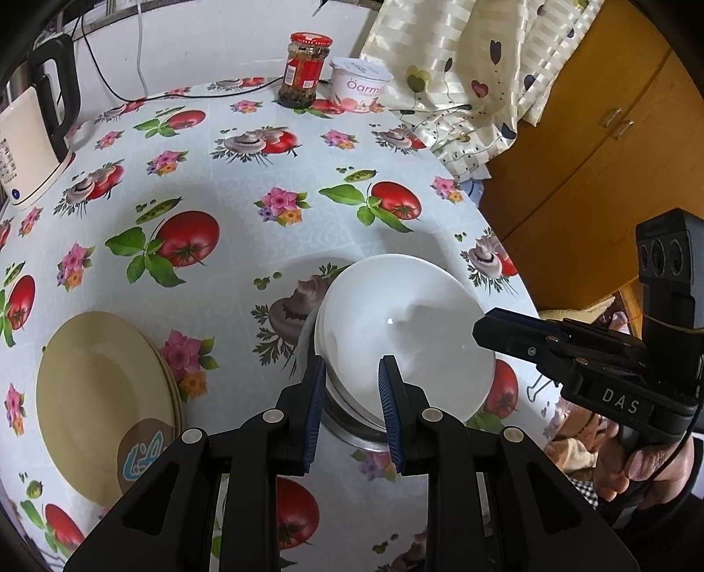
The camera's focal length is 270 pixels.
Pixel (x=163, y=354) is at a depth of 17.5 cm.
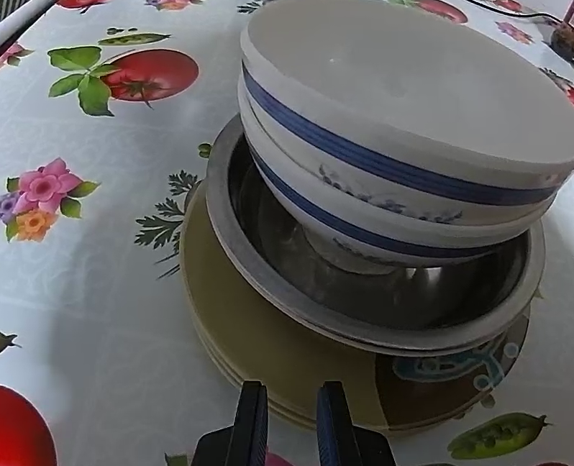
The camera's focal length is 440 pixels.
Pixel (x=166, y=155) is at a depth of 23.7 cm.
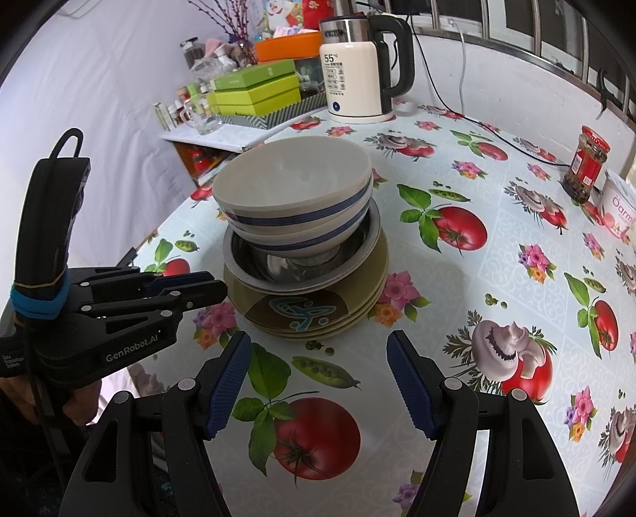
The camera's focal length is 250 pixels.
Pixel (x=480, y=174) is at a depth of 28.8 cm.
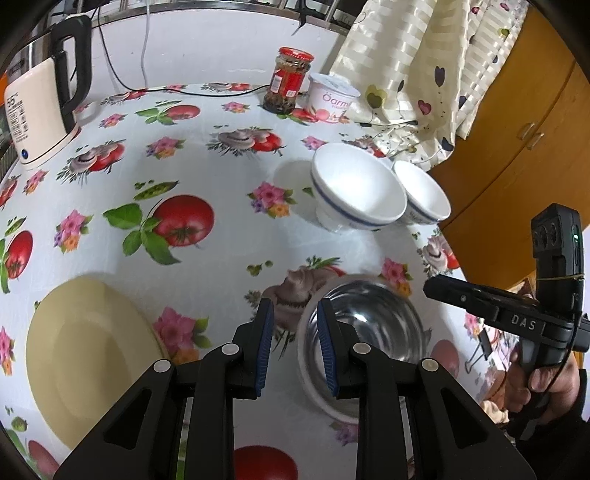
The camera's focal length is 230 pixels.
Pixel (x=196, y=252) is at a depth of 20.1 cm.
